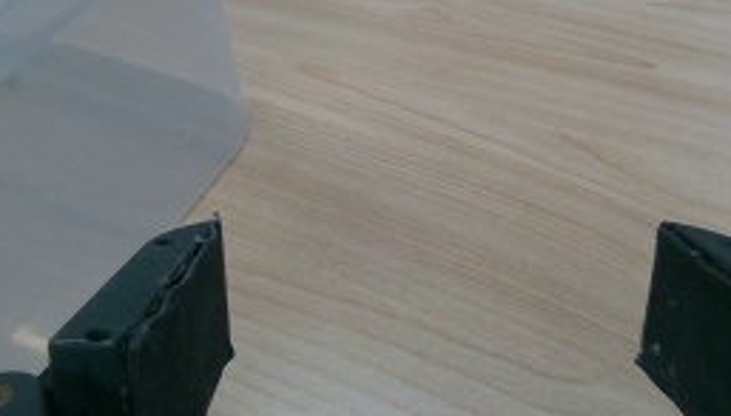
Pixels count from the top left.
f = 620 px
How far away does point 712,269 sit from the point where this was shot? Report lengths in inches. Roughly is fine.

The depth is 3 inches.

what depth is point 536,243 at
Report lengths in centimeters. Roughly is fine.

Depth: 21 centimeters.

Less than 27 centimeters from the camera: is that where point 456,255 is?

Yes

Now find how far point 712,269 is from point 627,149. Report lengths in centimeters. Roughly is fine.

The distance is about 16 centimeters.

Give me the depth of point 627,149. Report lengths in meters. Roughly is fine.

The camera is 0.23 meters from point 627,149.

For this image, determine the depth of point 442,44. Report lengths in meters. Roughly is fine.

Somewhere near 0.28 meters.

